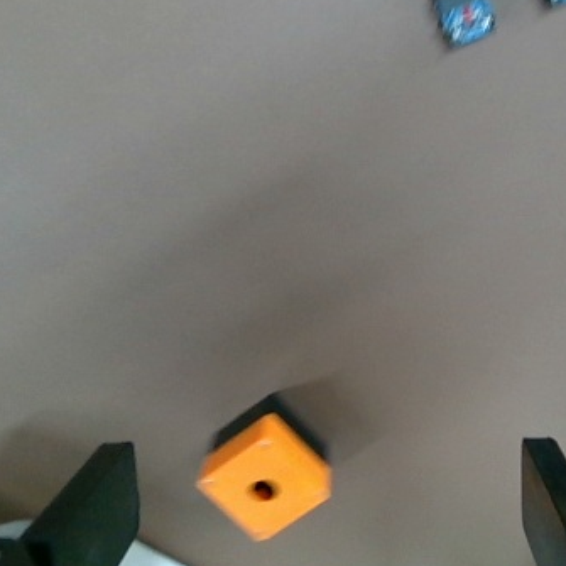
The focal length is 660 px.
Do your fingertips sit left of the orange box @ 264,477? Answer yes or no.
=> no
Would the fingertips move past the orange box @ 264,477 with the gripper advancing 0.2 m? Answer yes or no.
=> no
